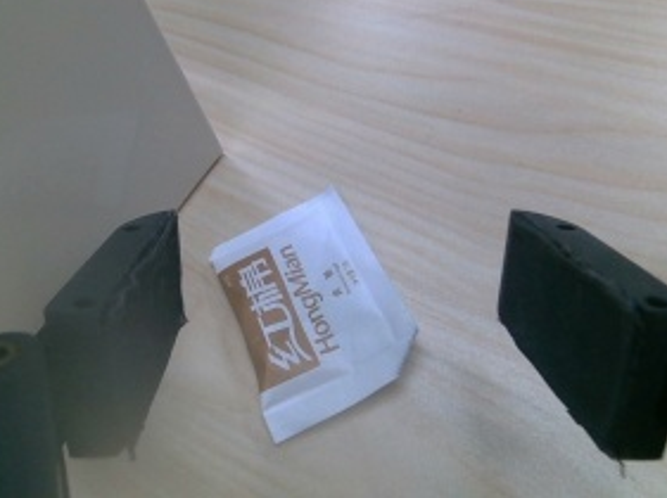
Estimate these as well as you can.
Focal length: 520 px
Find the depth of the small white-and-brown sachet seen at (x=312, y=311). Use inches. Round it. 6 in
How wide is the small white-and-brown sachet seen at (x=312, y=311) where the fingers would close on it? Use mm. 46 mm
